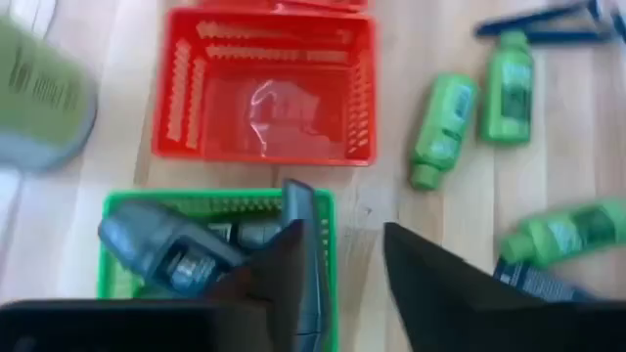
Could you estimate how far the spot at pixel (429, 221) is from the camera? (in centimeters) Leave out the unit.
26.5

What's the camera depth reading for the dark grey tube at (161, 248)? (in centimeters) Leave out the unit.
18.8

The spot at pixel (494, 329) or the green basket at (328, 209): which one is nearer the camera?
spot at pixel (494, 329)

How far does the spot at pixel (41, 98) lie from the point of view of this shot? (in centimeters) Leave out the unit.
21.6

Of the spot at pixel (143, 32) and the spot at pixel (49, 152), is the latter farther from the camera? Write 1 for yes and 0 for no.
0

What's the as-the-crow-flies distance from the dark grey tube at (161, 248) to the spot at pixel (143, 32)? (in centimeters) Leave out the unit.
20.9

